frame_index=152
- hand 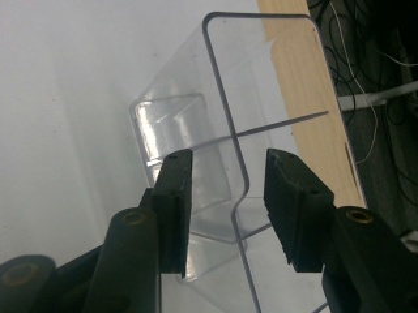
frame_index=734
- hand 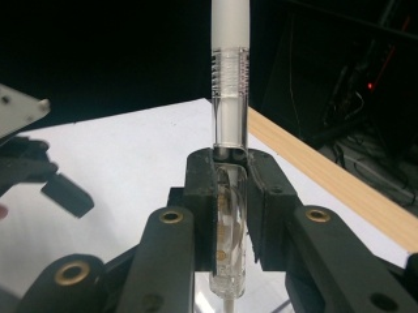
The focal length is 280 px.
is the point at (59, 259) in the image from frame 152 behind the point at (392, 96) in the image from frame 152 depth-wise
No
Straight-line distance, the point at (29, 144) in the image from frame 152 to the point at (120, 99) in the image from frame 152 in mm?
59
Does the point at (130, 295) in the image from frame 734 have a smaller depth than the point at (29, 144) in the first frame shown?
Yes
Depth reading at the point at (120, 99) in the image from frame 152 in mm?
181
